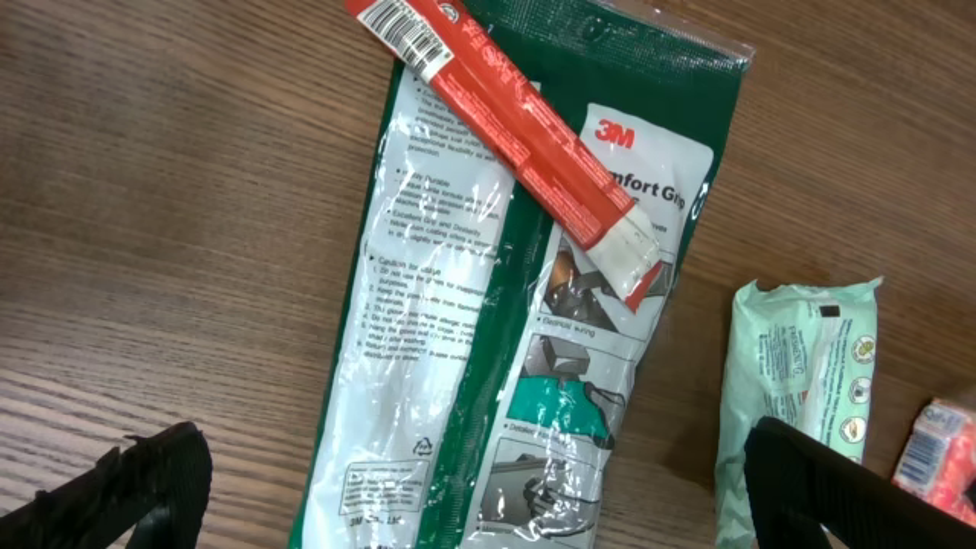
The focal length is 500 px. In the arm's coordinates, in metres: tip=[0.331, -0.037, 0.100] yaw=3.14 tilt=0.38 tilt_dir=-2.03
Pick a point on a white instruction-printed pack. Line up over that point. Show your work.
White instruction-printed pack: pixel (493, 342)
Going straight down, the gripper lands at: (442, 331)
Offset right in the picture ≈ 0.021 m
Offset up in the picture ≈ -0.006 m
Picture right, in the arm's axes = (cos(yaw), sin(yaw)) = (cos(3.14), sin(3.14)) = (-1.000, 0.002)
Picture up, in the arm's axes = (-sin(yaw), cos(yaw)) = (-0.002, -1.000)
Move = offset right × picture right + offset up × picture up = 0.021 × (-1.000, 0.002) + (-0.006) × (-0.002, -1.000) = (-0.021, 0.006) m
Goal = tip + move = (0.331, -0.037) + (-0.021, 0.006) = (0.310, -0.031) m
Length of the move = √((-0.021)² + 0.006²) = 0.022 m
Lined up to begin with (within 0.02 m)? 0.022 ≥ 0.02, so no
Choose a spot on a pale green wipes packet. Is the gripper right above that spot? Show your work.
Pale green wipes packet: pixel (804, 327)
Going straight down, the gripper lands at: (442, 331)
Offset right in the picture ≈ 0.151 m
Offset up in the picture ≈ 0.000 m
Picture right, in the arm's axes = (cos(yaw), sin(yaw)) = (cos(3.14), sin(3.14)) = (-1.000, 0.002)
Picture up, in the arm's axes = (-sin(yaw), cos(yaw)) = (-0.002, -1.000)
Move = offset right × picture right + offset up × picture up = 0.151 × (-1.000, 0.002) + 0.000 × (-0.002, -1.000) = (-0.151, 0.000) m
Goal = tip + move = (0.331, -0.037) + (-0.151, 0.000) = (0.180, -0.037) m
Length of the move = √((-0.151)² + 0.000²) = 0.151 m
Lined up (within 0.02 m)? 0.151 ≥ 0.02, so no
